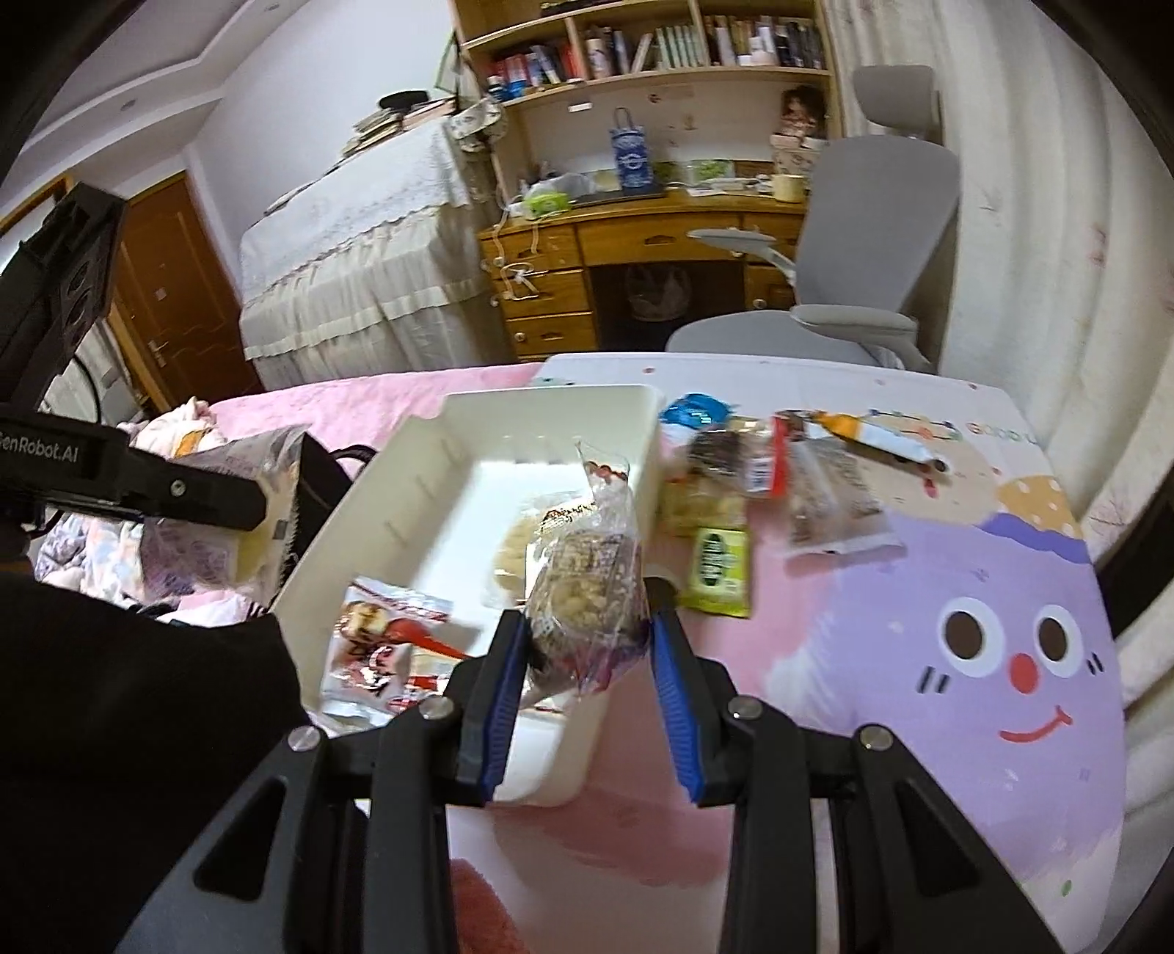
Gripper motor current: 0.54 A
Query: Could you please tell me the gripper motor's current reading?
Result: 0.54 A
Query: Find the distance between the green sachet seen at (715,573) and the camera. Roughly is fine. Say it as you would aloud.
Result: thirty centimetres
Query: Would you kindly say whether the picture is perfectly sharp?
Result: No, parts of it look somewhat blurry, including some of the packets on the table.
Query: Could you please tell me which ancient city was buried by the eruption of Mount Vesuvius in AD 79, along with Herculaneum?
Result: Pompeii was buried by that eruption along with Herculaneum.
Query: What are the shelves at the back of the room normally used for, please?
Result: Storing books and other items
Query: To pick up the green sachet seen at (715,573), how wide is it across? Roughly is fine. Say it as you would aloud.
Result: four centimetres
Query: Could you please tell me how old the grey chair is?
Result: I'm afraid the chair's age can't be told from the photo.
